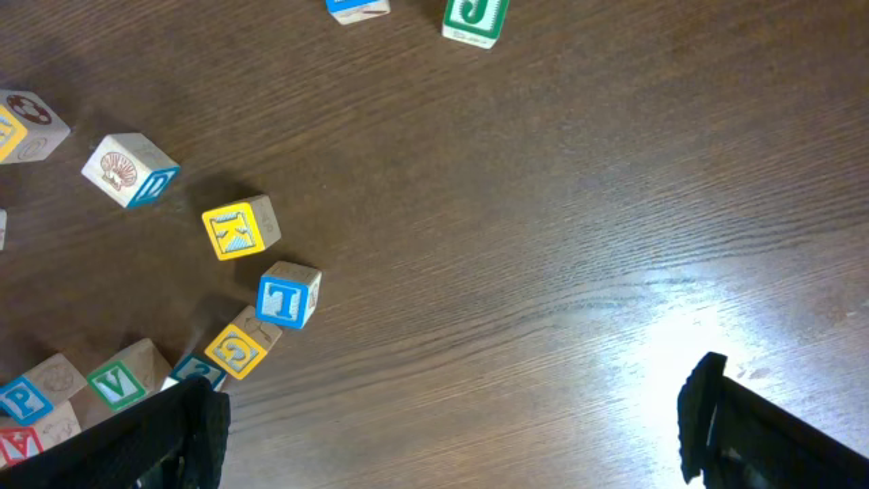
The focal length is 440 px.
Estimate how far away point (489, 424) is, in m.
0.332
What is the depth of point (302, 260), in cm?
29.8
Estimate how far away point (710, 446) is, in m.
0.083
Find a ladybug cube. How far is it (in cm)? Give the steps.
Location: (131, 169)
Endpoints: (110, 194), (151, 142)
Span in pixels = sqrt((151 - 110)^2 + (194 - 142)^2) = 66 px
Actual span: about 3.9 cm
Distance = focal length * actual span / span in pixels = 440 * 3.9 / 66 = 26.0 cm
